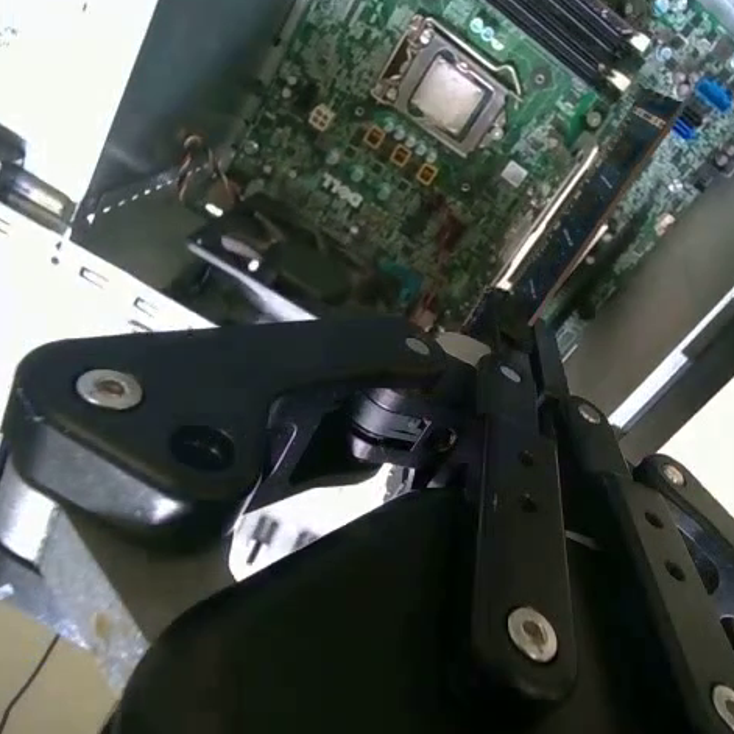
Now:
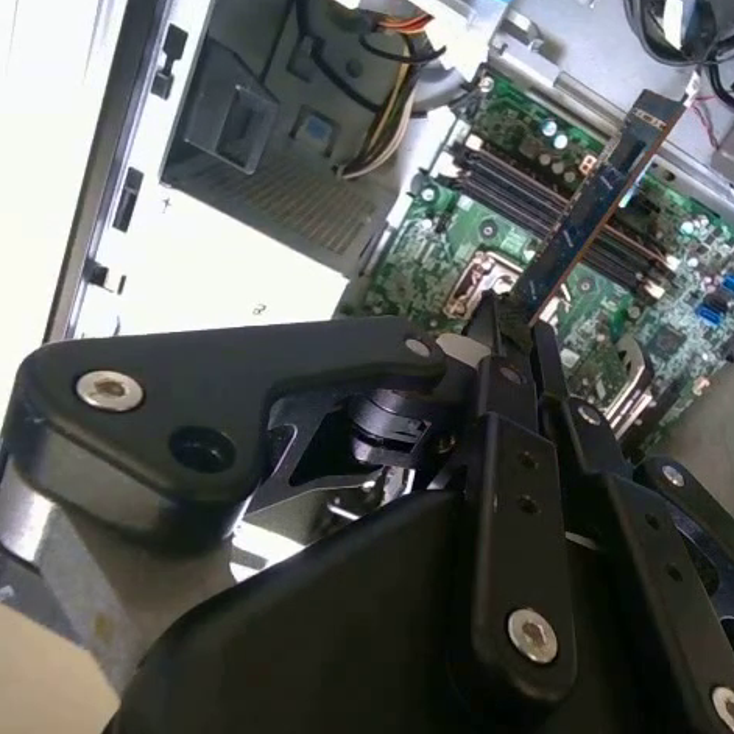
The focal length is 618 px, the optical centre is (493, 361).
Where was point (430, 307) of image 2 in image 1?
[357, 90]
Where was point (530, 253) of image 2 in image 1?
[477, 23]
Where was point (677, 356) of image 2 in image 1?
[639, 182]
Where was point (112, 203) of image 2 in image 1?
out of view
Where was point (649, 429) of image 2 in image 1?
[601, 273]
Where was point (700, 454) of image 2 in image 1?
[656, 296]
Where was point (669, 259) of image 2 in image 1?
[637, 38]
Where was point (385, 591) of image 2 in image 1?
on the gripper
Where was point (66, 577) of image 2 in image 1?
on the gripper
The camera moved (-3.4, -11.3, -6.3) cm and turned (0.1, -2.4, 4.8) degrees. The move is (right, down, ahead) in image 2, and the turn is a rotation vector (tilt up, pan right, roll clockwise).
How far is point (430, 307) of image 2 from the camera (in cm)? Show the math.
In image 1: (357, 90)
Lens distortion: small
Without the rotation = (357, 90) rotated by (-0.1, 2.4, -4.8) degrees = (362, 105)
Disparity in y = 105 − 307 = -202 px
Pixels from centre = 105 − 361 = -256 px
Depth = (focal length × move down − pixels from centre × move ahead) ÷ disparity = (618 × (-11.3) − (-256) × (-6.3)) ÷ (-202) = (-6983.4 − 1612.8) ÷ (-202) = -8596.2 ÷ (-202) = 42.6 cm
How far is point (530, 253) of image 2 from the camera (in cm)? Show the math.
In image 1: (477, 23)
Lens distortion: small
Without the rotation = (477, 23) rotated by (-0.1, 2.4, -4.8) degrees = (475, 26)
Disparity in y = 26 − 253 = -227 px
Pixels from centre = 26 − 361 = -335 px
Depth = (focal length × move down − pixels from centre × move ahead) ÷ disparity = (618 × (-11.3) − (-335) × (-6.3)) ÷ (-227) = (-6983.4 − 2110.5) ÷ (-227) = -9093.9 ÷ (-227) = 40.1 cm
